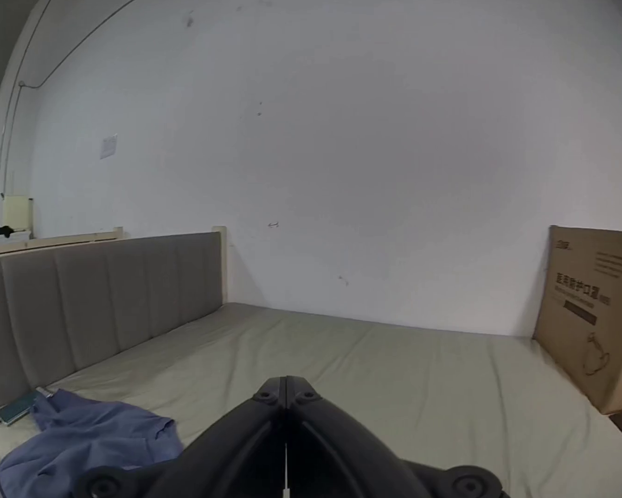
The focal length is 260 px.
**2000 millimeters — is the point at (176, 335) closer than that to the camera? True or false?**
true

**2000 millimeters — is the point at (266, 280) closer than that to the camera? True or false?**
true

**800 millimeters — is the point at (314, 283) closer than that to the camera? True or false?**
false

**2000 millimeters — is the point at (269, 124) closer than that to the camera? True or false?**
true

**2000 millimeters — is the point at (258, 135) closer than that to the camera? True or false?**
true

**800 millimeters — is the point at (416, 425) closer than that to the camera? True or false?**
true

